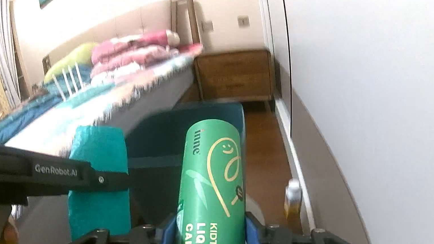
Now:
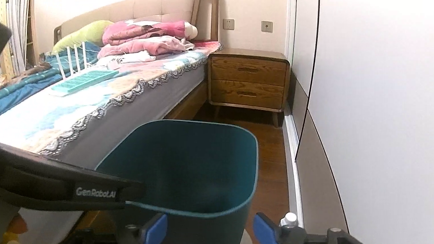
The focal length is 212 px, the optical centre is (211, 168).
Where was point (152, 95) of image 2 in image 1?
[148, 99]
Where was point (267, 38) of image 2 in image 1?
[245, 32]
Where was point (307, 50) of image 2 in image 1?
[282, 34]
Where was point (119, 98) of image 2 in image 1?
[121, 104]
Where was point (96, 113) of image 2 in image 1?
[103, 119]
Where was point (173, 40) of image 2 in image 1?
[158, 49]
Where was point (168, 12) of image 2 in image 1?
[149, 24]
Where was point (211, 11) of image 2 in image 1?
[189, 17]
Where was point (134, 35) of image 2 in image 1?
[122, 49]
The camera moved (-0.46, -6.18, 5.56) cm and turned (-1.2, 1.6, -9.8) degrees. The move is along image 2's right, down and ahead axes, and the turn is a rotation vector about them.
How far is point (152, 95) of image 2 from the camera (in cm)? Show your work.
Match in image 1: (148, 99)
Lens distortion: too large to triangulate
Depth by eye ≈ 65.0 cm
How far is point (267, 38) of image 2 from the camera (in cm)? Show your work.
Match in image 1: (245, 32)
Lens distortion: too large to triangulate
Depth by eye ≈ 126.9 cm
